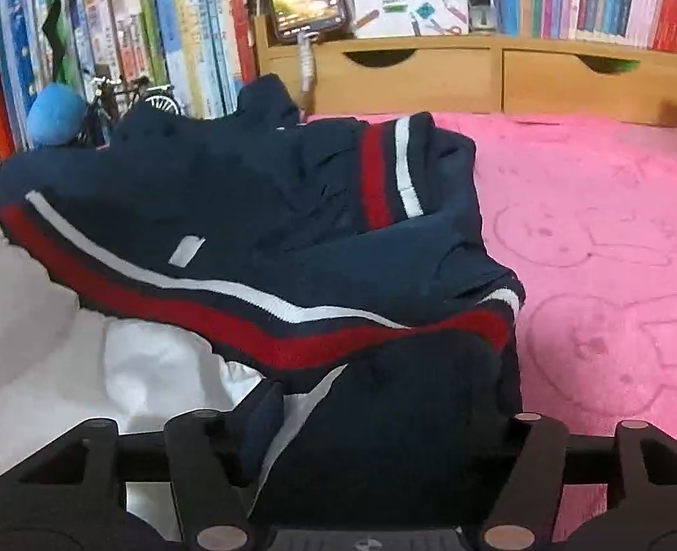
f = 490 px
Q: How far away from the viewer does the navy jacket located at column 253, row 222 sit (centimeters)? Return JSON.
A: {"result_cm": 25.9}
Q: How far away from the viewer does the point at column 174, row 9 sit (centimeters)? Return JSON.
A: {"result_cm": 49.3}
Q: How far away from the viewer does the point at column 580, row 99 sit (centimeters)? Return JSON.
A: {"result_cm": 43.1}
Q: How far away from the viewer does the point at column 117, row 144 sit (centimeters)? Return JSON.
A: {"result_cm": 41.3}
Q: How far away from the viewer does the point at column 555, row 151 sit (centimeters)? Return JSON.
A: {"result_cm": 37.6}
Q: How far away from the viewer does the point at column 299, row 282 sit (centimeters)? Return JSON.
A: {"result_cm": 19.1}
